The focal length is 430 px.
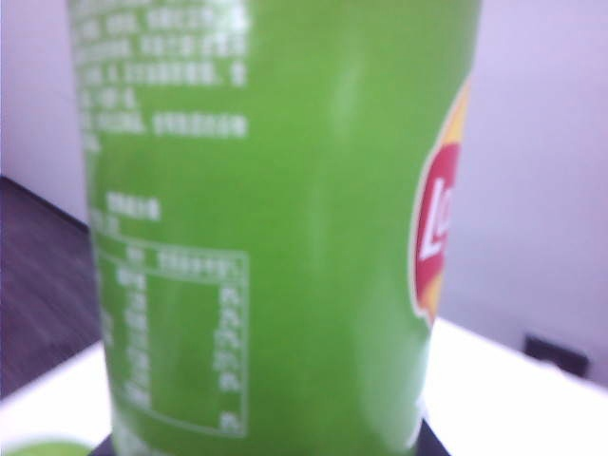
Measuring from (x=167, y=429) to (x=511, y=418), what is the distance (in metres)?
0.22

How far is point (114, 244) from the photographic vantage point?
6.1 centimetres

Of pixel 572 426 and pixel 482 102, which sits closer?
pixel 572 426

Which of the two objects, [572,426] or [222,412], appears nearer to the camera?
[222,412]

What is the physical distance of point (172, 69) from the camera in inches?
1.99

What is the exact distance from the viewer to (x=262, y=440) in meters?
0.06

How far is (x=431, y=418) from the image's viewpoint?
0.774 feet

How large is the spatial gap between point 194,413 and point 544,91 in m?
0.55

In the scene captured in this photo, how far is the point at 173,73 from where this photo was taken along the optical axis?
0.166ft

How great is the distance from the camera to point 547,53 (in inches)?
18.73

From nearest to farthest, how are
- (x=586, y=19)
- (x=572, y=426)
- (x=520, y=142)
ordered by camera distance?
1. (x=572, y=426)
2. (x=586, y=19)
3. (x=520, y=142)

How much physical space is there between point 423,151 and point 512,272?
618 millimetres

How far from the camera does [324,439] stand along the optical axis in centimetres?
6.1

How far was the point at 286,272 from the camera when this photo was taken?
2.15 inches

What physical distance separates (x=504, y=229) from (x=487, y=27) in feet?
0.85

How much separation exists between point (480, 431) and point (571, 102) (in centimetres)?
40.5

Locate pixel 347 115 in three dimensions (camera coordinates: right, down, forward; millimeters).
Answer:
(5, -13, 52)

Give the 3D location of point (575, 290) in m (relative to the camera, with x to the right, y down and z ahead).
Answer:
(0.343, 0.082, 0.561)

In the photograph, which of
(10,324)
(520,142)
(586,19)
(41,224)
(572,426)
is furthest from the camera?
(41,224)

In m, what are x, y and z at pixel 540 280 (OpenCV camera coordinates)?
(0.312, 0.073, 0.587)

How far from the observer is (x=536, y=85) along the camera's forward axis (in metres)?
0.49

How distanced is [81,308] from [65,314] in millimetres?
48

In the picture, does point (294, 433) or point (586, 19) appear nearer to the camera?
point (294, 433)
